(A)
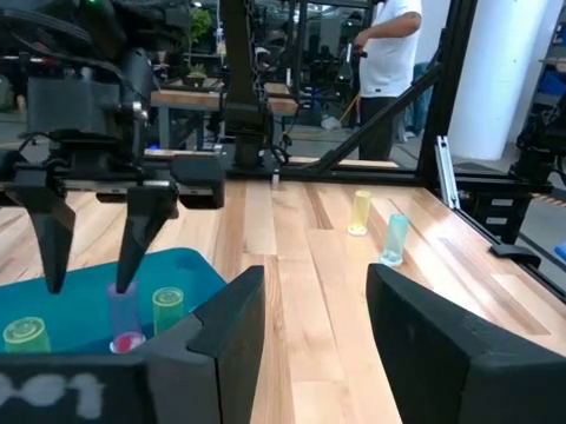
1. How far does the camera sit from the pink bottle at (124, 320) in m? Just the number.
0.281
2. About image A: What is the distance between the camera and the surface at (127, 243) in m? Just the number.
0.266
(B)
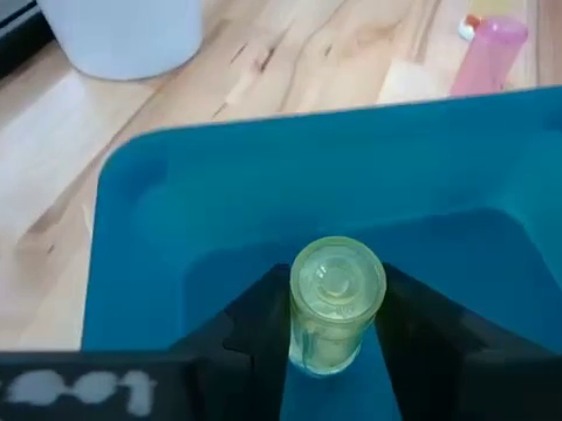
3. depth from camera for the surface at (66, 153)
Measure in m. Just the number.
0.206
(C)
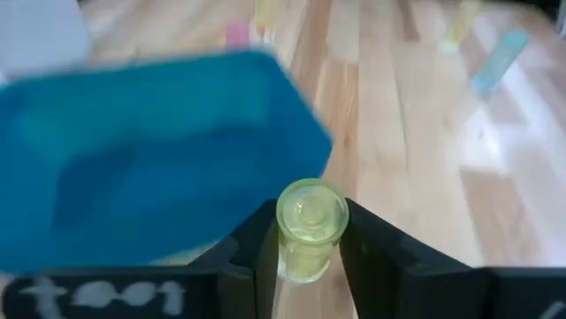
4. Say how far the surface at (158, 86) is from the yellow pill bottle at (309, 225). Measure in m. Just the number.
0.177
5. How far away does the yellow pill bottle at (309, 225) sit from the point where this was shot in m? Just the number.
0.088
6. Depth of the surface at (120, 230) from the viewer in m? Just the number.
0.183
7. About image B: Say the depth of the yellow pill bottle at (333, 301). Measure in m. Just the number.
0.087
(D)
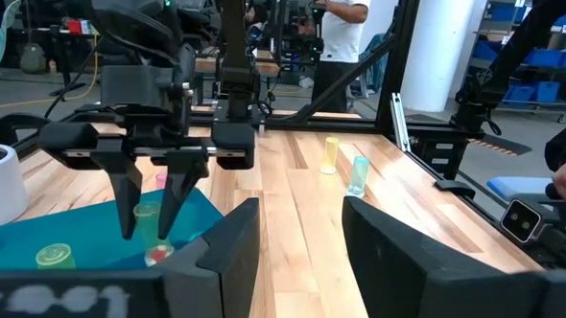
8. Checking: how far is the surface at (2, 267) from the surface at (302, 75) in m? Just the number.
3.509
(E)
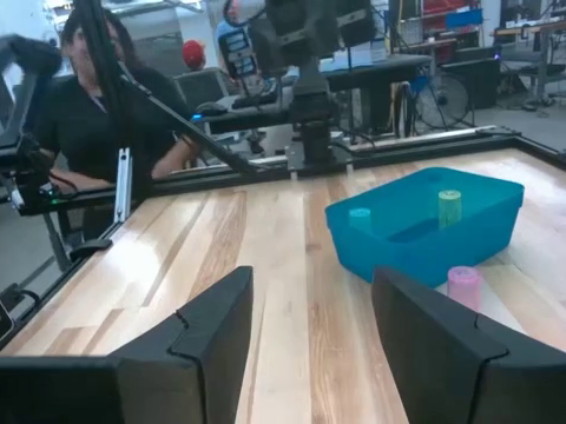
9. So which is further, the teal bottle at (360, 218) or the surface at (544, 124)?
surface at (544, 124)
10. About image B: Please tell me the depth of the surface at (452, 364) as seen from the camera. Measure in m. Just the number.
0.060
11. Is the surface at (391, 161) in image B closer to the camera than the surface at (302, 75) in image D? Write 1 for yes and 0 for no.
1
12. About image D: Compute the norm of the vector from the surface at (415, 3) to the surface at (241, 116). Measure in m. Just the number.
0.468
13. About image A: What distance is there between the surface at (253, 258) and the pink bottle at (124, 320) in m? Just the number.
0.203
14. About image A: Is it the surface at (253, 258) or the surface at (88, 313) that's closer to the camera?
surface at (88, 313)
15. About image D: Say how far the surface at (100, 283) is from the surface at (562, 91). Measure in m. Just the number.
5.255
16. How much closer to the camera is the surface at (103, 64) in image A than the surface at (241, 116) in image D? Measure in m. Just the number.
0.443
